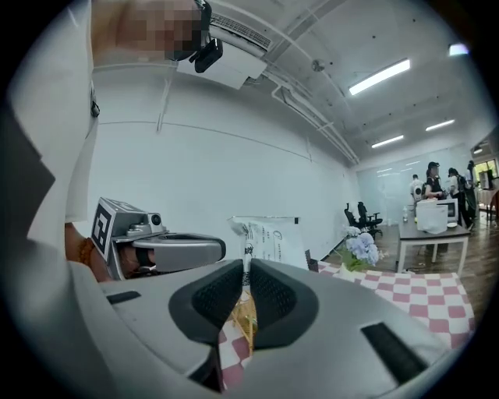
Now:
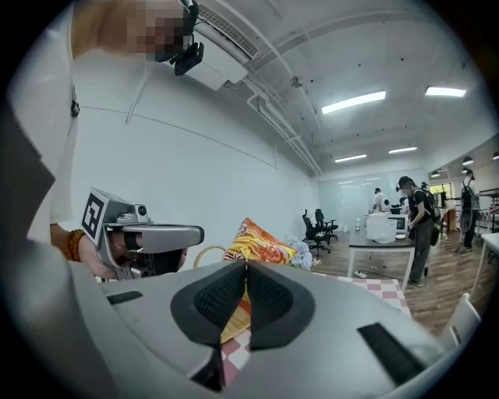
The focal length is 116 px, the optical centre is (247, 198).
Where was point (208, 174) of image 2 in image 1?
[244, 171]
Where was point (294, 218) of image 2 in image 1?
[335, 214]
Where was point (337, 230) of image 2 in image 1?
[381, 224]
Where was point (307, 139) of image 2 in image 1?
[339, 126]
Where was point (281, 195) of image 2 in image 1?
[319, 189]
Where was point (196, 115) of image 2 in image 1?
[224, 116]
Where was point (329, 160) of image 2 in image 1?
[365, 146]
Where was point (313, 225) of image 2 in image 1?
[357, 220]
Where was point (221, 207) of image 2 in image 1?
[259, 205]
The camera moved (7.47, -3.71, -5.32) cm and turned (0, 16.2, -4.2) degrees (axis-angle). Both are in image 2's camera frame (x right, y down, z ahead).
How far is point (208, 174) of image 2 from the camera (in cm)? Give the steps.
Match in image 1: (244, 171)
Lens distortion: small
Without the rotation = (244, 171) rotated by (0, -16.2, 4.2) degrees = (212, 168)
Disparity in y = 168 − 174 = -6 px, too small to triangulate
Estimated depth ≈ 131.2 cm
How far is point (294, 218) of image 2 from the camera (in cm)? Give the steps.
Match in image 1: (335, 214)
Lens distortion: too large to triangulate
Estimated depth ≈ 295.1 cm
